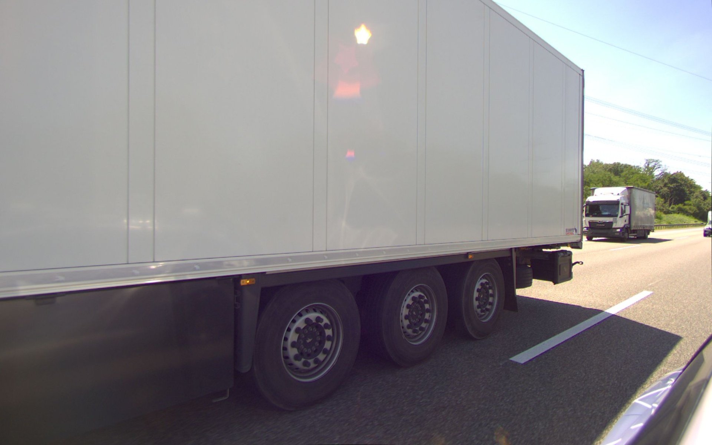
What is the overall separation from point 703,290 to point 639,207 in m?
22.3

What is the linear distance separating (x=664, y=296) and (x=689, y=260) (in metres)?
8.42

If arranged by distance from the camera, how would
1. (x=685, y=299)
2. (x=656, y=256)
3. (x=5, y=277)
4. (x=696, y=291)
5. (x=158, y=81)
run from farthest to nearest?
(x=656, y=256), (x=696, y=291), (x=685, y=299), (x=158, y=81), (x=5, y=277)

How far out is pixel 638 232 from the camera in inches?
1058

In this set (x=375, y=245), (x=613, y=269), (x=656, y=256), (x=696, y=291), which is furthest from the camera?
(x=656, y=256)

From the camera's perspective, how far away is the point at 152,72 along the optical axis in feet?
6.71

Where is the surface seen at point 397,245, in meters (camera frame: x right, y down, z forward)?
(0.42, 0.23, 3.33)

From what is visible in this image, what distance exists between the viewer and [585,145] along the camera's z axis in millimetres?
6422

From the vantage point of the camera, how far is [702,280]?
888 cm

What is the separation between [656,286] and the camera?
7942 millimetres

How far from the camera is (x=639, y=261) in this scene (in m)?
12.6

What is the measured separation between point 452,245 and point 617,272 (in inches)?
345

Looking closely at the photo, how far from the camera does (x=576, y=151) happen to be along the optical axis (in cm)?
619

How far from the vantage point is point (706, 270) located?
1043 centimetres

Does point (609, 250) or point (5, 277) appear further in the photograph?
point (609, 250)

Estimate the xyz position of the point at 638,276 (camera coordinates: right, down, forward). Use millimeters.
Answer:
(7244, 1414, 9305)

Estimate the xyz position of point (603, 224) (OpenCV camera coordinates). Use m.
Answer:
(17.26, 0.42, 25.15)

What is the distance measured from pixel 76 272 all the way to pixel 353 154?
6.57 feet

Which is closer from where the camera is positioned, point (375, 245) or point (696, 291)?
point (375, 245)

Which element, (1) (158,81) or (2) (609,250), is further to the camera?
(2) (609,250)

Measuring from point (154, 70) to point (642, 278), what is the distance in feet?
35.8

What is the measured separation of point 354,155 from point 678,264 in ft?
45.8

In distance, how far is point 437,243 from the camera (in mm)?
3585
